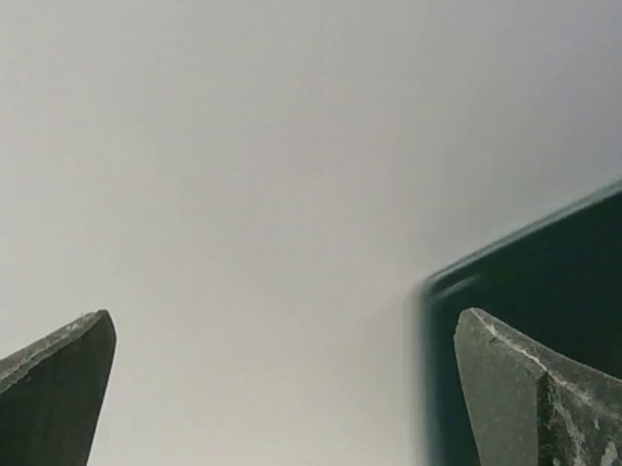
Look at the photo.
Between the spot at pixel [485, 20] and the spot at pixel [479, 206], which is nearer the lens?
the spot at pixel [485, 20]
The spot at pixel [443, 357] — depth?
~45.8 centimeters
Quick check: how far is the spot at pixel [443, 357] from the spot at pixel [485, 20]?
~24.9 centimeters
